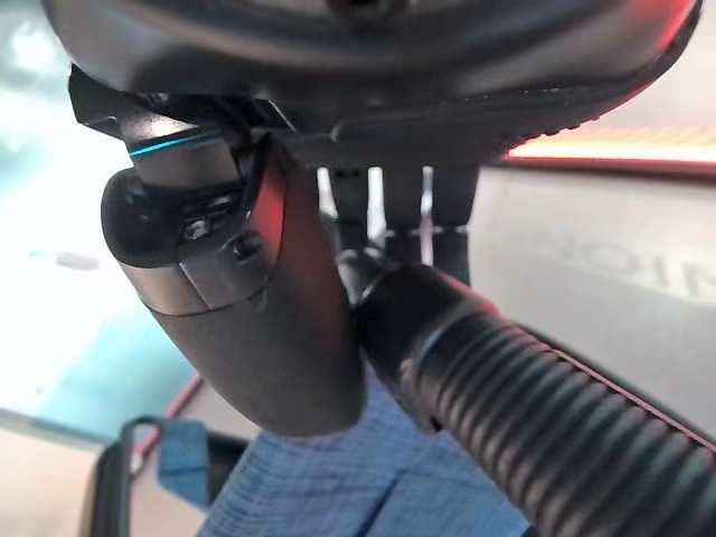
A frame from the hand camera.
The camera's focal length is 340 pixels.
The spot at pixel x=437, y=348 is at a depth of 7.2 centimeters.
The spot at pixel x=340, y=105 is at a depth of 5.3 centimeters.
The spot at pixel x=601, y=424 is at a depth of 4.4 centimeters.
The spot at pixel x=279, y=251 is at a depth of 6.2 centimeters.
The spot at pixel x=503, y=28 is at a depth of 4.2 centimeters.
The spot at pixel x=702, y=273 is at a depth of 46.7 centimeters.
